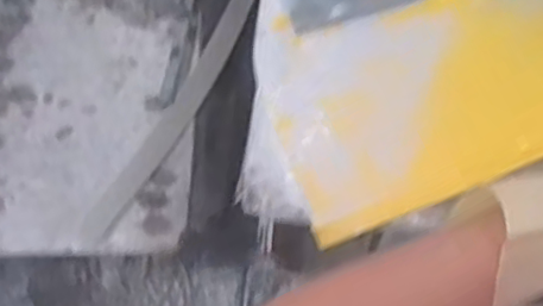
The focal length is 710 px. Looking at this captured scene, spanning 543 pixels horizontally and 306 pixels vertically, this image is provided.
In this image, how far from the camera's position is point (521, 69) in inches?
19.36

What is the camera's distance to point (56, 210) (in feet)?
3.617

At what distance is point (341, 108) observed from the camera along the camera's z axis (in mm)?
501

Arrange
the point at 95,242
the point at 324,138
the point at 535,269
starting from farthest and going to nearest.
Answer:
the point at 95,242
the point at 324,138
the point at 535,269

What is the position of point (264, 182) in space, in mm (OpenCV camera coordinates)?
(-4, 21, 500)

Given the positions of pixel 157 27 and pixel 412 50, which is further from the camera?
pixel 157 27

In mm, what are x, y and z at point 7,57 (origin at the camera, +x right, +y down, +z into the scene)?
(-406, -149, 1181)

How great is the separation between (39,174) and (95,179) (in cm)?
8.5

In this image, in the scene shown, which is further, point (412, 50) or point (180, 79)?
point (180, 79)

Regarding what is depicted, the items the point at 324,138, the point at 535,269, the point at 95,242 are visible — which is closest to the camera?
the point at 535,269

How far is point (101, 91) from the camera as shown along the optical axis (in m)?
1.125

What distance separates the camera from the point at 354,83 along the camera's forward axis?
0.502 meters

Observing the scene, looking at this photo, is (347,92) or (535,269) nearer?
(535,269)

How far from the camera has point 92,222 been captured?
3.533 ft

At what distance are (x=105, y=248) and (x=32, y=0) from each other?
0.430 m

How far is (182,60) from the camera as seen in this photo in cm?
110.4

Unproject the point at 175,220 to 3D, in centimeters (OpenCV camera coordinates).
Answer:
(-13.7, 9.9, 106.8)

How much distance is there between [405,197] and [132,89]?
71.5 cm

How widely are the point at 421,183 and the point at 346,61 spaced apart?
0.103 m

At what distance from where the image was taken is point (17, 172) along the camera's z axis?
3.696 feet

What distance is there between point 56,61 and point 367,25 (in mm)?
765

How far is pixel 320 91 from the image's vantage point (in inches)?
19.78
